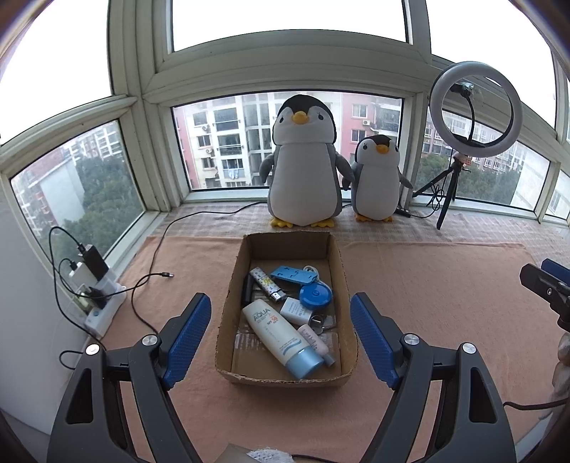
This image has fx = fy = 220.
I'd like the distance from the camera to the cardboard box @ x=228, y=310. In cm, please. Around 29.2 centimetres
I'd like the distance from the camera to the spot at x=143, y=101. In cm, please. Around 42.0 centimetres
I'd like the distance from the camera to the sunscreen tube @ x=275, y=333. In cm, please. Around 27.9 centimetres
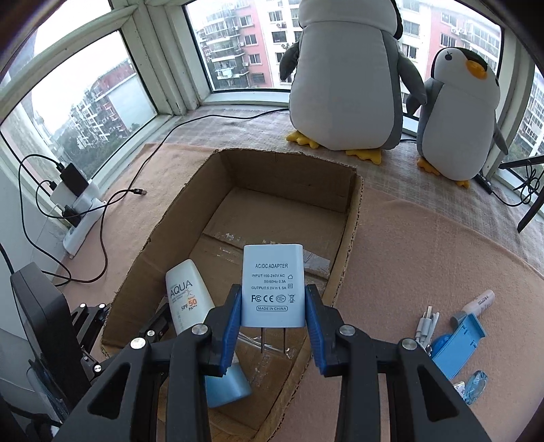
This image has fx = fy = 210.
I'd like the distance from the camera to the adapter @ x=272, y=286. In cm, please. Around 10.5 centimetres
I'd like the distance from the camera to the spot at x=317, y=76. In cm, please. Around 20.9 centimetres
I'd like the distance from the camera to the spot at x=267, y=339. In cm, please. Around 17.2 centimetres
